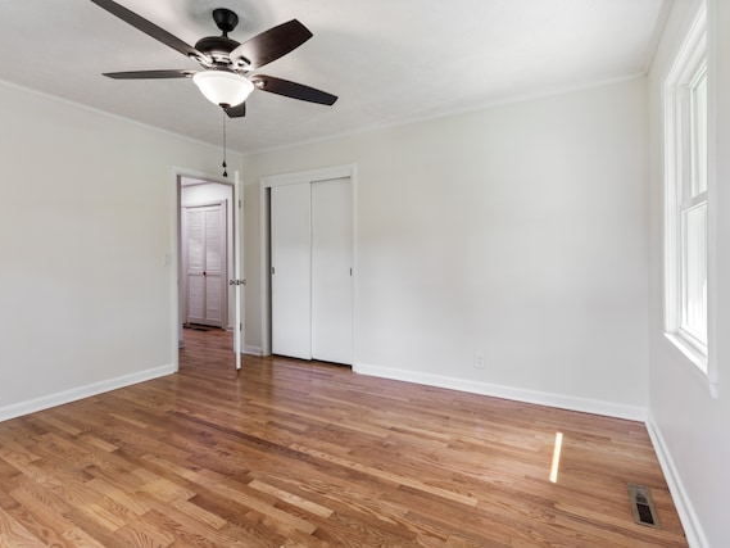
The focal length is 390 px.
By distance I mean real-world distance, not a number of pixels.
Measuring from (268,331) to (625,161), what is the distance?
12.6 ft

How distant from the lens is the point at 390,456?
2301 mm

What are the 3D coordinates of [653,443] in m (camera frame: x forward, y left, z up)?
(2.41, -1.76, -1.04)

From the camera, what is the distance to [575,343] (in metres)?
2.96

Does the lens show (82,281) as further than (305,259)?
No

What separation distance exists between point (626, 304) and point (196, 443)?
3.06 m

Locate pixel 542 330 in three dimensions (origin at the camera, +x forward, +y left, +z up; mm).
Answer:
(3079, -1385, -443)

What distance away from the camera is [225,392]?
11.2ft

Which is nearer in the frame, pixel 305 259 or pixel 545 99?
pixel 545 99

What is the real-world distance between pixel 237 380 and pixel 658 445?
10.7ft

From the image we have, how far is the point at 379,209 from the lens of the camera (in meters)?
3.80

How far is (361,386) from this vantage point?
3.55m

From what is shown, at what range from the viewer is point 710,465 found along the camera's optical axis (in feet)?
4.75

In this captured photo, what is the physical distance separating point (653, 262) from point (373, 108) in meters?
2.37

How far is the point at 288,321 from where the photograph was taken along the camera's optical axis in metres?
4.54

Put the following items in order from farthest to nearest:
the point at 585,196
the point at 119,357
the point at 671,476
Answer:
the point at 119,357 > the point at 585,196 > the point at 671,476

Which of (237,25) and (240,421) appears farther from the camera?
(240,421)

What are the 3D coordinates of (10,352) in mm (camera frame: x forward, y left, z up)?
(2844, 2606, -576)

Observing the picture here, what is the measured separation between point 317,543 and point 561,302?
2.37m

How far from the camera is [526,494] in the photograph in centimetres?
193

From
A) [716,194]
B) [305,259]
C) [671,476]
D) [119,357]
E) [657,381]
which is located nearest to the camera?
[716,194]

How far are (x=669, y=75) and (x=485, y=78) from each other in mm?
1084

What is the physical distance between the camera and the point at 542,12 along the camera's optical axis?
203cm
